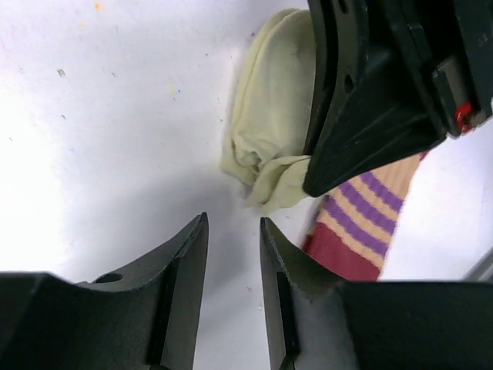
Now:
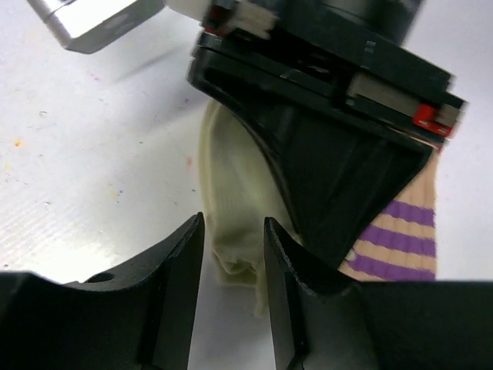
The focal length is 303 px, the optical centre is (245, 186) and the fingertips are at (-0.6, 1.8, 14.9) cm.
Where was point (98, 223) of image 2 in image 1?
[154, 112]
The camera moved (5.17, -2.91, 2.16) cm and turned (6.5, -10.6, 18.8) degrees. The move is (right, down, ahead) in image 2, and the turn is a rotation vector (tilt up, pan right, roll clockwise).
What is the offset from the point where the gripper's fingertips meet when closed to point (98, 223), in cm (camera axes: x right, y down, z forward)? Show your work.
Match in image 1: (154, 112)
Lens distortion: small
Without the rotation = (154, 112) rotated by (-6.5, 10.6, -18.8) degrees = (200, 172)
Disparity in x = 200 − 98 = 102 px
Pixels from centre = 200 − 245 = -45 px
Depth = (focal length × move right − pixels from centre × move ahead) / disparity = (303 × 5.17 − (-45) × 2.16) / 102 = (1566.51 − (-97.2)) / 102 = 1663.71 / 102 = 16.3 cm
Right of the camera = (x − centre x) × depth / focal length = (98 − 245) × 16.3 / 303 = -7.9 cm
Down from the camera = (y − centre y) × depth / focal length = (223 − 186) × 16.3 / 303 = 2.0 cm
From the fingertips = (right, down, depth) − fingertips = (-7.9, 2.0, 16.3) − (-0.6, 1.8, 14.9) = (-7.3, 0.2, 1.4) cm
Between the fingers? no
